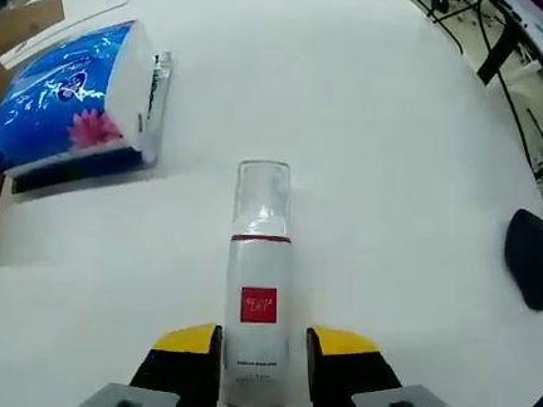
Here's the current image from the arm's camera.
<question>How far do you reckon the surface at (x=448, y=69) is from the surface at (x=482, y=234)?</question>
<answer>Straight line: 19.2 cm.</answer>
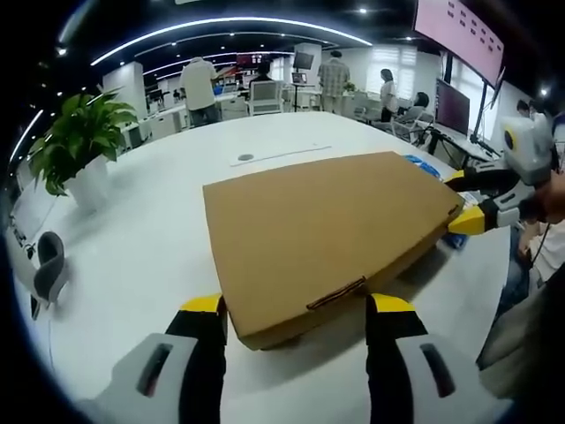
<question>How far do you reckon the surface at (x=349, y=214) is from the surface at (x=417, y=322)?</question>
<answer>Straight line: 10.0 cm.</answer>
